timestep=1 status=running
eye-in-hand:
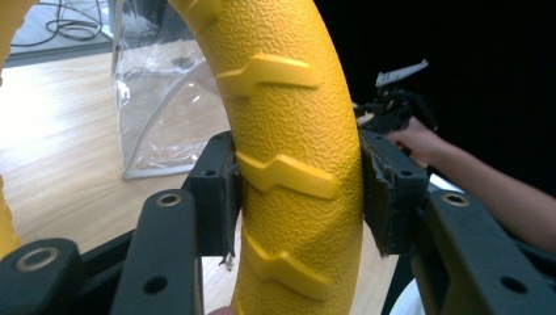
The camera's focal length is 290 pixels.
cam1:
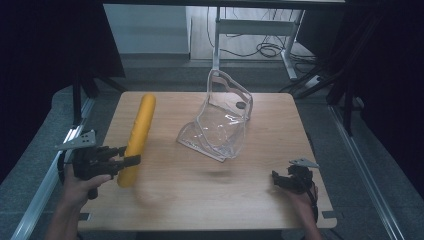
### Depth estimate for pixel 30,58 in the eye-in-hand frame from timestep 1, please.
~143.8 cm

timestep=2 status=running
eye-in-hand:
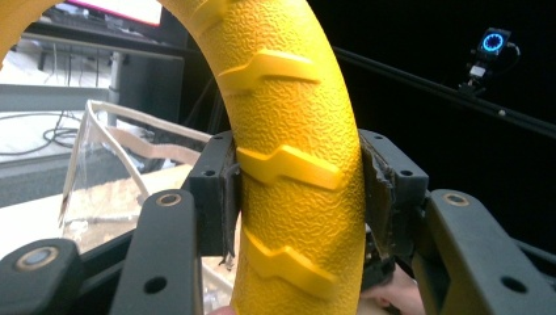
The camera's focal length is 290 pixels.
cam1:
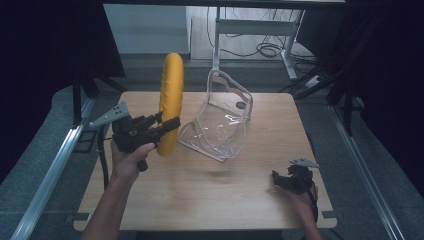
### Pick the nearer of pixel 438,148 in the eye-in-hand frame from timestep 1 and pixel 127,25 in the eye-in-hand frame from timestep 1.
pixel 127,25 in the eye-in-hand frame from timestep 1

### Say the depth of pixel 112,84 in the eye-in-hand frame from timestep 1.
~46.0 cm

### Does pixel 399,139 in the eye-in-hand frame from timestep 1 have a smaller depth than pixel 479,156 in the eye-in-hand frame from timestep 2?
yes

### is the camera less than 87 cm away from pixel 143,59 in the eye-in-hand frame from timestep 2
no

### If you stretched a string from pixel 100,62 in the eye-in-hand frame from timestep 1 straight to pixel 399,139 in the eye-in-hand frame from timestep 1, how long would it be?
~55.1 cm

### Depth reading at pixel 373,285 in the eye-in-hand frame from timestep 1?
~33.7 cm

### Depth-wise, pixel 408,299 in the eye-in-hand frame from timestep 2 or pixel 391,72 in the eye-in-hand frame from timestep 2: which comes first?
pixel 408,299 in the eye-in-hand frame from timestep 2

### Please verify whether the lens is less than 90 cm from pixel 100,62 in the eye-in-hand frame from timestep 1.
yes

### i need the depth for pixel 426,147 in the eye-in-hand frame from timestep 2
~117.0 cm

